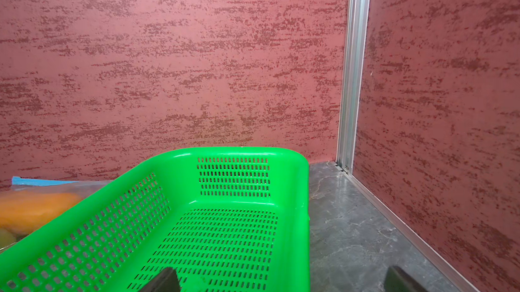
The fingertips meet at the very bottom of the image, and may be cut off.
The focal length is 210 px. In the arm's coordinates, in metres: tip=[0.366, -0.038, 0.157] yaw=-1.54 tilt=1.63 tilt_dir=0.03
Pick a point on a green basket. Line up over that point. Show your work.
Green basket: pixel (213, 253)
Going straight down, the gripper lands: below the image
Gap right in the image ≈ -0.106 m
Gap up in the image ≈ 0.150 m
Image right, in the arm's axes = (cos(yaw), sin(yaw)) = (cos(-1.54), sin(-1.54)) = (0.031, -1.000)
Image up, in the arm's axes = (-sin(yaw), cos(yaw)) = (1.000, 0.031)
Move = gap right * image right + gap up * image up = -0.106 * (0.031, -1.000) + 0.150 * (1.000, 0.031) = (0.147, 0.111) m
Goal = tip + move = (0.366, -0.038) + (0.147, 0.111) = (0.513, 0.073) m
Length of the move = sqrt(0.147^2 + 0.111^2) = 0.184 m
Lined up to begin with (within 0.02 m)? 0.184 >= 0.02, so no
